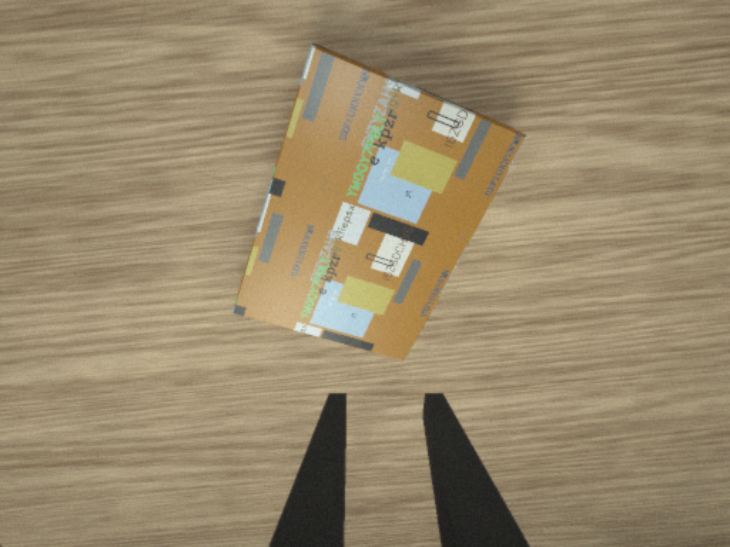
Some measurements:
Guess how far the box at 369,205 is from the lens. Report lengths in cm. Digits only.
23.6
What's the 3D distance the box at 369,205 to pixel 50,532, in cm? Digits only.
41.7
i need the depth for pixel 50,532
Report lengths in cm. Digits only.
39.6
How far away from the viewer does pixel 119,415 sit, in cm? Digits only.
33.3
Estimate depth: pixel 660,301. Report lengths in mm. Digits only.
305
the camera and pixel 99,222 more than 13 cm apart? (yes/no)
yes
